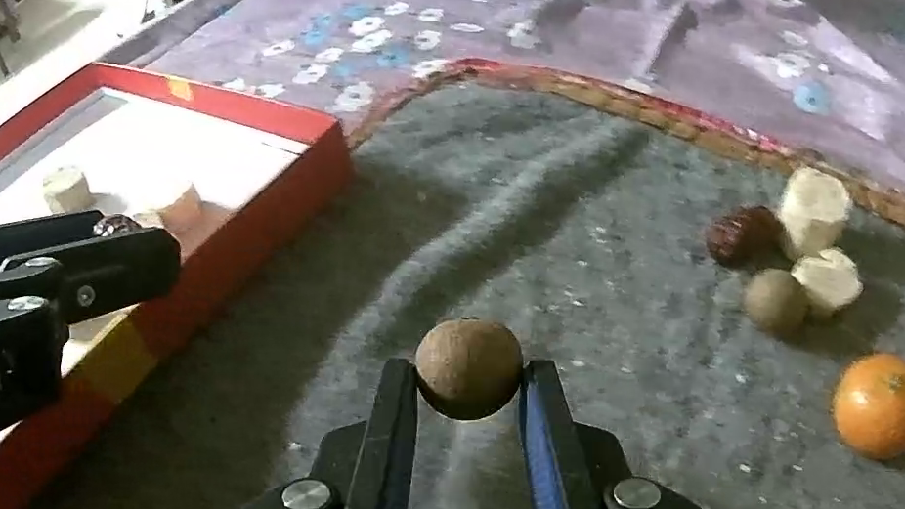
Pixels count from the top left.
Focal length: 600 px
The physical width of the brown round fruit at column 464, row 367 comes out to 21 millimetres.
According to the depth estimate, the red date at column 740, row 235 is 208 millimetres from the camera.
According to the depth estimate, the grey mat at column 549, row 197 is 246 millimetres from the camera.
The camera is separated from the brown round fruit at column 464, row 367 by 113 millimetres.
